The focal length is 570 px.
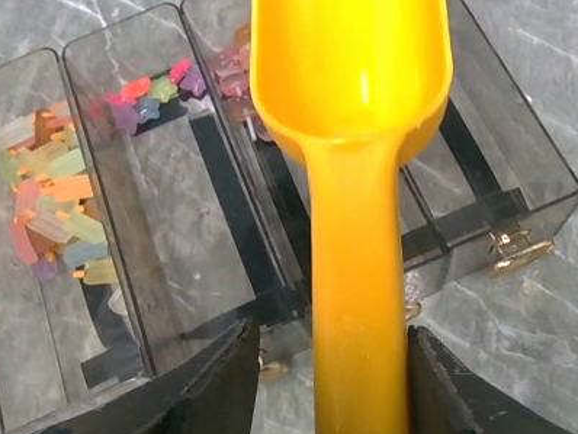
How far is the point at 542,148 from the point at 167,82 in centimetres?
26.5

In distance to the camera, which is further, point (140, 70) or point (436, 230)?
point (140, 70)

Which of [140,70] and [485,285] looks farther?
[140,70]

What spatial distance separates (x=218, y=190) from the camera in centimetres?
38.7

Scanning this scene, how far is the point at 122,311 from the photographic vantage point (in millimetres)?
367

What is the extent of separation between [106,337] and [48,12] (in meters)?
0.271

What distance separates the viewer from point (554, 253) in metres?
0.328

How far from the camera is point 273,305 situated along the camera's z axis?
1.142 feet

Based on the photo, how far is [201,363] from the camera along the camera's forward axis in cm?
11.2

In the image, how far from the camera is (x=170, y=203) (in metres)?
0.390

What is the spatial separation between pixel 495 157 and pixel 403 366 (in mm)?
269

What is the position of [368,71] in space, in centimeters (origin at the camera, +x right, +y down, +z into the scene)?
(2.6, -4.8, 19.1)

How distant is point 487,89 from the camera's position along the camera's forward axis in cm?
38.0

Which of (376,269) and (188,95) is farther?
(188,95)

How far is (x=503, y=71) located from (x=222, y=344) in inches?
12.95

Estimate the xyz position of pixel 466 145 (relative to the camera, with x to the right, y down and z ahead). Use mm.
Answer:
(116, -46, 366)

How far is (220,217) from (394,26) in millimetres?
214

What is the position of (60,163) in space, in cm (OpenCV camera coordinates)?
(-15.2, -3.5, 40.5)

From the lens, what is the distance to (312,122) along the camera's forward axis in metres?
0.177

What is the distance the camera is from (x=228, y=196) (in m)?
0.384

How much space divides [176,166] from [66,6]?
0.587 feet

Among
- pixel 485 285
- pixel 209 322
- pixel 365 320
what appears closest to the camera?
pixel 365 320

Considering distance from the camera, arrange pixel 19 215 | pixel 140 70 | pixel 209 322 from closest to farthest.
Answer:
pixel 209 322
pixel 19 215
pixel 140 70
